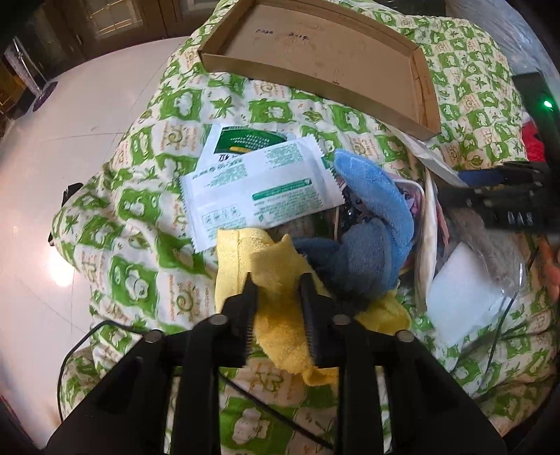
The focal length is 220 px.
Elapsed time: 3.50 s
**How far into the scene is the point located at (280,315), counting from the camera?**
about 113 mm

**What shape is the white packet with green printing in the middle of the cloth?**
It is roughly rectangular.

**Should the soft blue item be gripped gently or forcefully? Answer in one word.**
Gently.

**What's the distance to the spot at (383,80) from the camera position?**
about 225 mm

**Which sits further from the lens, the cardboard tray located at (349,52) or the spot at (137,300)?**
the cardboard tray located at (349,52)

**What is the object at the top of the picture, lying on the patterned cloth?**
It is a shallow, open cardboard box.

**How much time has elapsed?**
3.50 seconds

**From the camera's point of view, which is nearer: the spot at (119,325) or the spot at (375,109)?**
the spot at (119,325)

